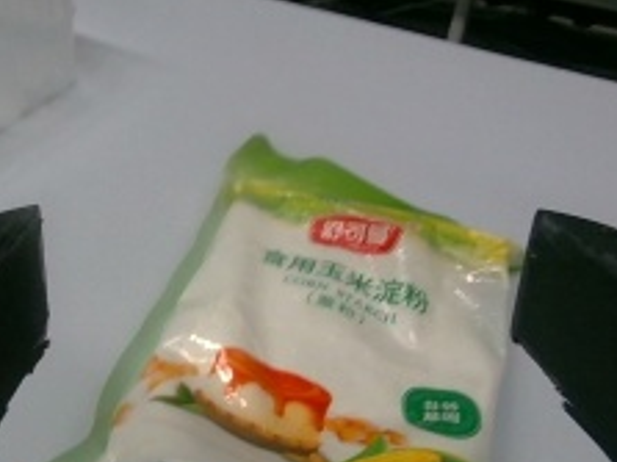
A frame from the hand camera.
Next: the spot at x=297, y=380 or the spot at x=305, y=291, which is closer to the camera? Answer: the spot at x=297, y=380
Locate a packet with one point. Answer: x=300, y=369
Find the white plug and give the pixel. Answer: I can't find the white plug in this picture.
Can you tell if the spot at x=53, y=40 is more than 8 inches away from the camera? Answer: yes
